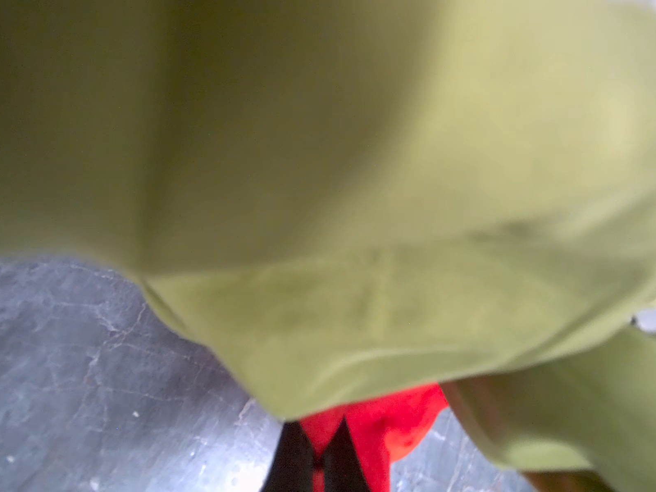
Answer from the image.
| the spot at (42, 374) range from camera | 10.3 centimeters |
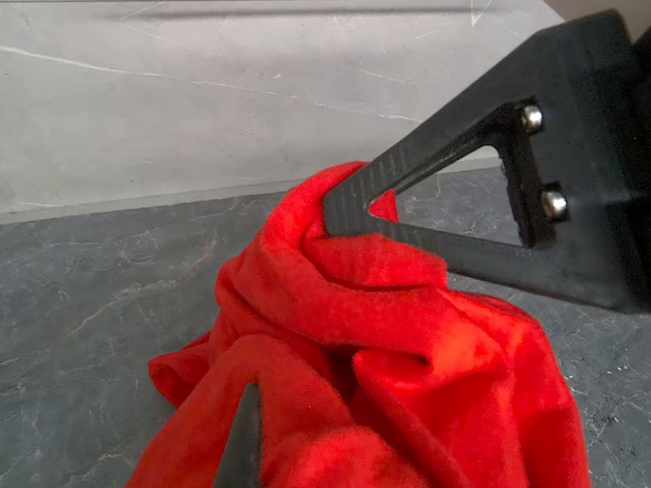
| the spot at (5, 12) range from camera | 30.8 centimeters |
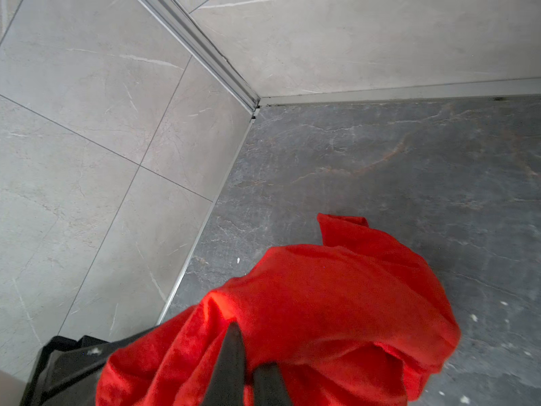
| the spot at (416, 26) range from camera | 29.6 centimeters |
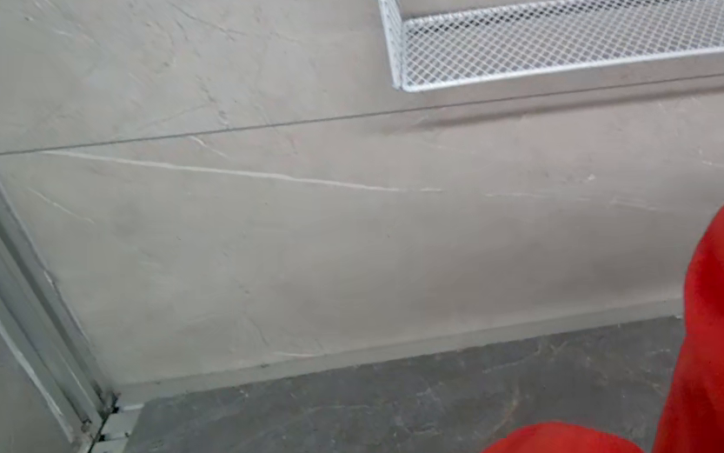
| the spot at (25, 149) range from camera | 55.7 centimeters |
